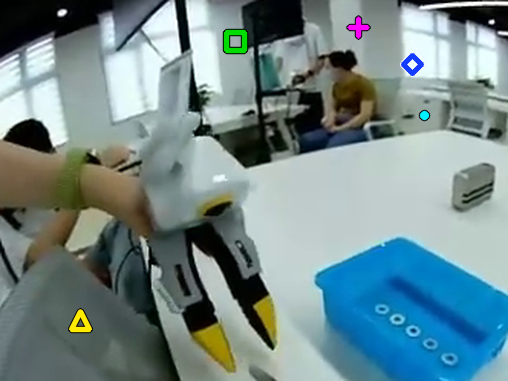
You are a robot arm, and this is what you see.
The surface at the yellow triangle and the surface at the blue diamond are 549 centimeters apart.
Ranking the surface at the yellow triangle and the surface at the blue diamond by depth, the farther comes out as the surface at the blue diamond.
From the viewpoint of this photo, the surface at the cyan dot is 286 centimeters away.
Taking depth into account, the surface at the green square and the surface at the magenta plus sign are 162 centimeters apart.
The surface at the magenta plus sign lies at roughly 330 centimeters from the camera.
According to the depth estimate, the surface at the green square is 408 centimeters from the camera.
